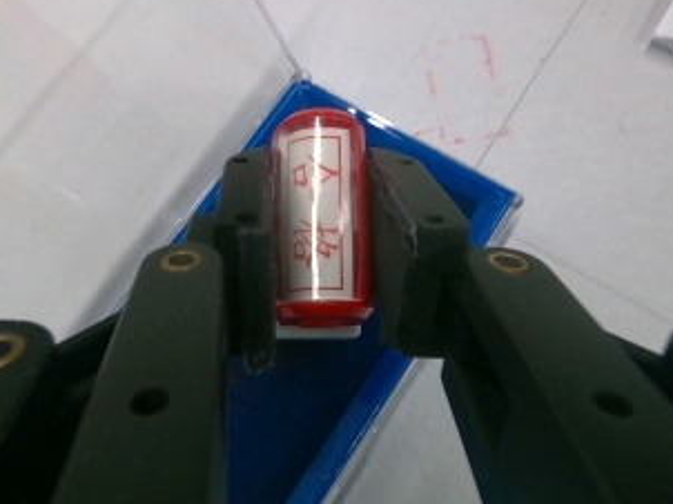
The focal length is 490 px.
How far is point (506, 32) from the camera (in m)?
0.182
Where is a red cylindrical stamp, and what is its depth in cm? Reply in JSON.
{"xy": [319, 168], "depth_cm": 10.6}
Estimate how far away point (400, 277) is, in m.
0.088
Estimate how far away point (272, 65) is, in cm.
19.2
